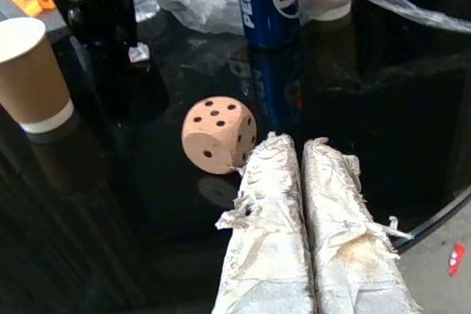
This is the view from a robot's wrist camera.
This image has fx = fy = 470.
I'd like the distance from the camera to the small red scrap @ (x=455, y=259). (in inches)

32.3 inches.

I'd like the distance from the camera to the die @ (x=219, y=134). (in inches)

15.2 inches.

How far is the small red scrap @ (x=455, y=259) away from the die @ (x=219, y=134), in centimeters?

60.2 centimeters.

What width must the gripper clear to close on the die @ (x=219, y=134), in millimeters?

66 millimeters.

